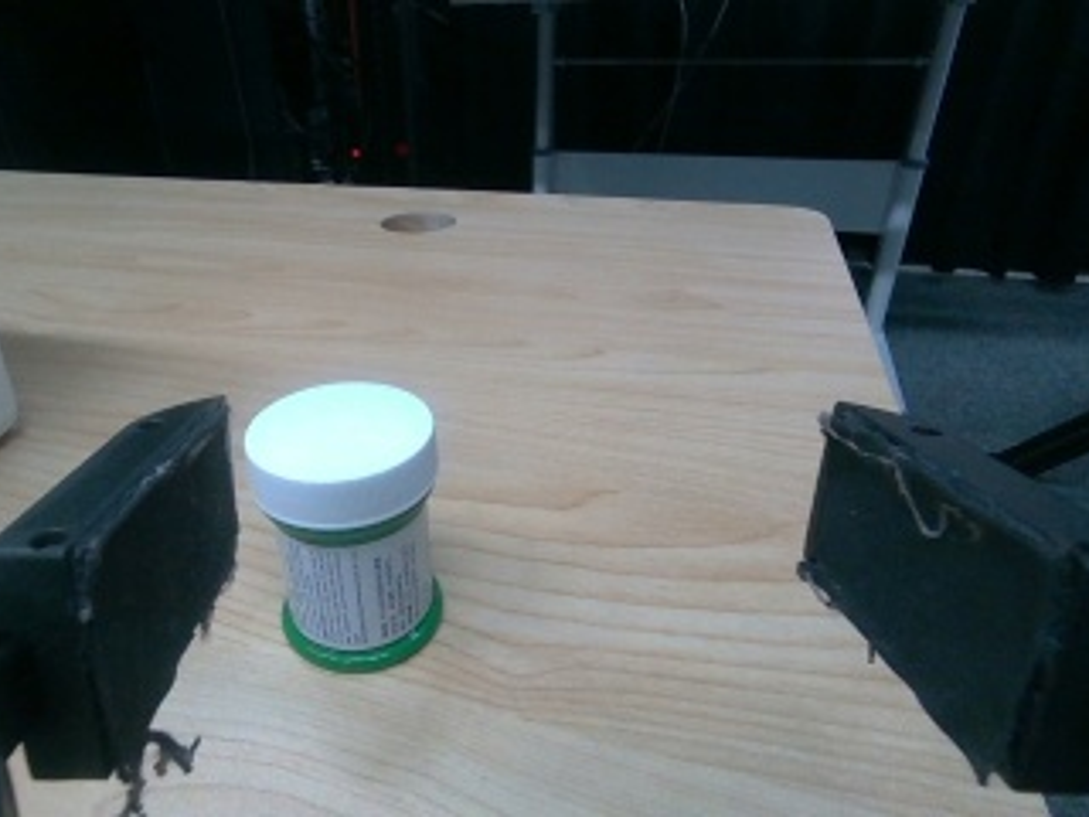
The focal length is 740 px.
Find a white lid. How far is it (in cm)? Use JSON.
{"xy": [342, 437], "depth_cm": 15.6}
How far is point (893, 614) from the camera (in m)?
0.08
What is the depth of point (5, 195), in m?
0.60
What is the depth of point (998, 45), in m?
1.79
